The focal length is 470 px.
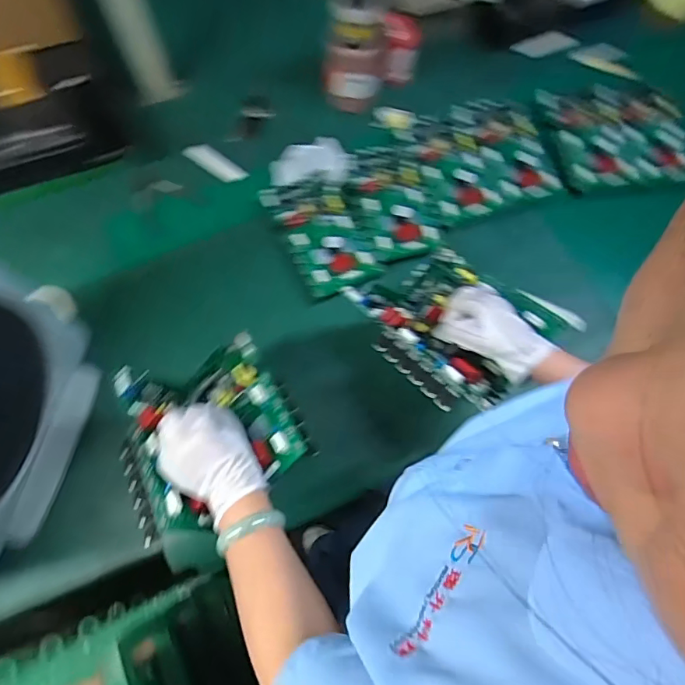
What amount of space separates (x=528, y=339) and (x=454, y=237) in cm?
34.4

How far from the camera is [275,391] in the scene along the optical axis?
23.49 inches

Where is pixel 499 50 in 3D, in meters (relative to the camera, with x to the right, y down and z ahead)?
(0.338, -0.628, 1.022)

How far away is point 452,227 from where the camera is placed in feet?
2.751

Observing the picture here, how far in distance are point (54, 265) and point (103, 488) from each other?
40.8cm

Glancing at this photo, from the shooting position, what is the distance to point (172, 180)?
33.79 inches

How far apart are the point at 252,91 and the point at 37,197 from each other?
1.439 feet

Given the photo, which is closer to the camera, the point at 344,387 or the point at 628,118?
the point at 344,387

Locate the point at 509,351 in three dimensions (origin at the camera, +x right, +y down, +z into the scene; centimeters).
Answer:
(18.9, 1.0, 53.8)

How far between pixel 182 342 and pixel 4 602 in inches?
17.65

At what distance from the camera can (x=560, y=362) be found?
52.6cm

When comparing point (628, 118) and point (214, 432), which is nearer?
point (214, 432)

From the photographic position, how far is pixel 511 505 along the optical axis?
11.21 inches

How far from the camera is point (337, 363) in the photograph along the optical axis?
2.532 ft

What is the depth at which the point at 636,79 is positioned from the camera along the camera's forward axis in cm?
101.9

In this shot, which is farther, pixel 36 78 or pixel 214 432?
pixel 36 78

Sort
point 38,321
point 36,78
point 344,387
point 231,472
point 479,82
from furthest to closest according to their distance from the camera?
1. point 479,82
2. point 36,78
3. point 344,387
4. point 38,321
5. point 231,472

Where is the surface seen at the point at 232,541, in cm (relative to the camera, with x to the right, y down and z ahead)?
(-10.6, 19.1, 45.6)

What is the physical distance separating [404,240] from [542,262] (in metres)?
0.256

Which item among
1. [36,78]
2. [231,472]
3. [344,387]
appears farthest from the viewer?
[36,78]

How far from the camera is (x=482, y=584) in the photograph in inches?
9.82

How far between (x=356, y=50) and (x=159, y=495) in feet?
2.530

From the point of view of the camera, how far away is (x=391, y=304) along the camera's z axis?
66.4 cm
